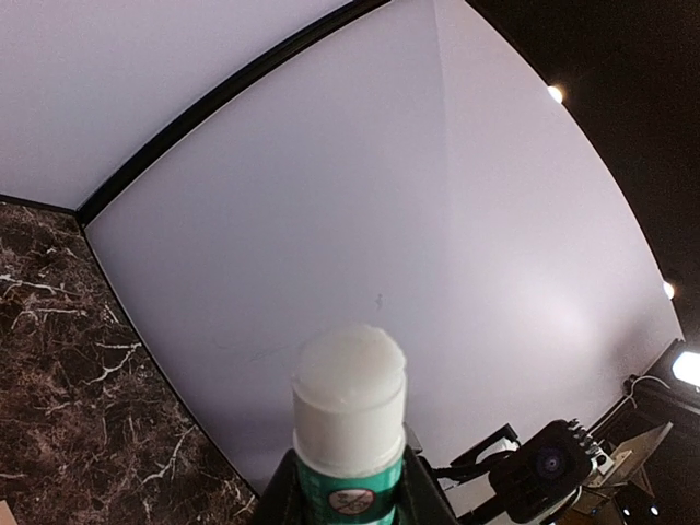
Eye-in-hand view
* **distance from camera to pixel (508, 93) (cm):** 65.1
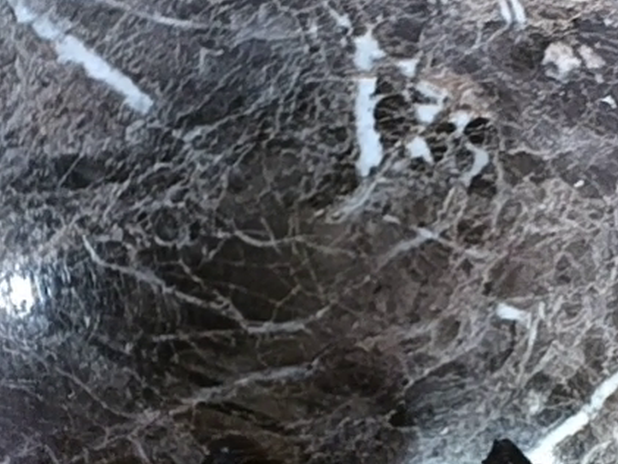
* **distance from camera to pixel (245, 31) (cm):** 12.0
